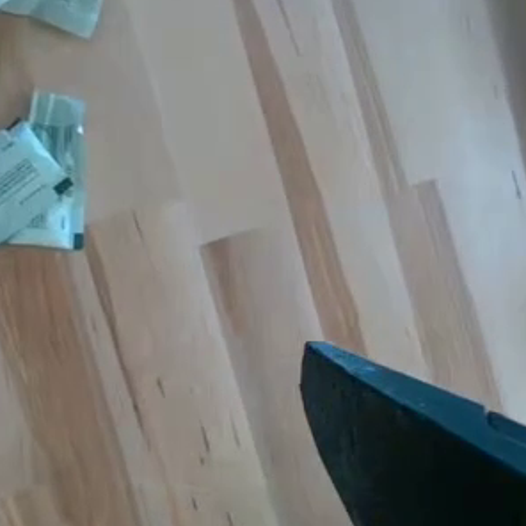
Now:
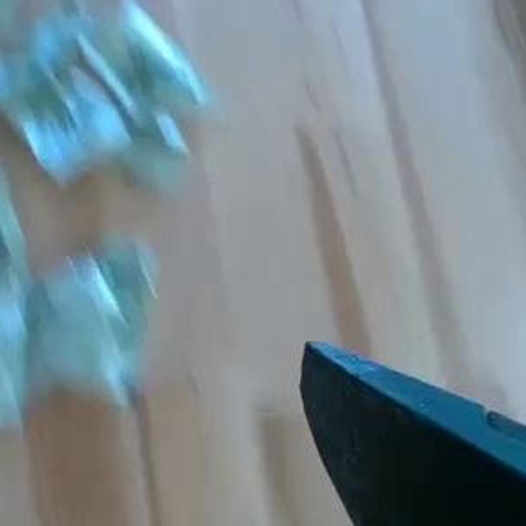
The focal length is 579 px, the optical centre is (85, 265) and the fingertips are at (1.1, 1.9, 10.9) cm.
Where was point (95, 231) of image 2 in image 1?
[22, 92]
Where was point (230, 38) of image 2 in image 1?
out of view
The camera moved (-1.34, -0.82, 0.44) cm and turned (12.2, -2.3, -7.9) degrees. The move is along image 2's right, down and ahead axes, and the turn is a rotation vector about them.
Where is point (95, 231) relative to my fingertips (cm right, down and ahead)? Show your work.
Same point in image 1: (22, 92)
Lens distortion: small
Without the rotation = (22, 92) rotated by (-12.2, 2.3, 7.9) degrees = (63, 215)
Shift in x = 63 - 95 = -32 px
Pixels from centre = 63 - 85 = -22 px
Depth = (focal length · move right - pixels from centre · move ahead) / shift = (579 · (-1.34) - (-22) · 0.44) / (-32) = (-775.86 - (-9.68)) / (-32) = -766.18 / (-32) = 23.9 cm
Right of the camera = (x - centre x) · depth / focal length = (95 - 85) · 23.9 / 579 = 0.4 cm
Down from the camera = (y - centre y) · depth / focal length = (231 - 265) · 23.9 / 579 = -1.4 cm
Offset = (right, down, depth) - fingertips = (0.4, -1.4, 23.9) - (1.1, 1.9, 10.9) = (-0.7, -3.3, 13.0) cm
Would closing now pinch that exact spot? no
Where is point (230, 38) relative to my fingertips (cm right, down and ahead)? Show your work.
Same point in image 1: out of view, so can't triangulate
Depth ≈ 25.3 cm
Right of the camera = (x - centre x) · depth / focal length = (230 - 85) · 25.3 / 579 = 6.3 cm
Down from the camera = (y - centre y) · depth / focal length = (38 - 265) · 25.3 / 579 = -9.9 cm
Offset = (right, down, depth) - fingertips = (6.3, -9.9, 25.3) - (1.1, 1.9, 10.9) = (5.2, -11.8, 14.4) cm
Would closing now pinch that exact spot? no
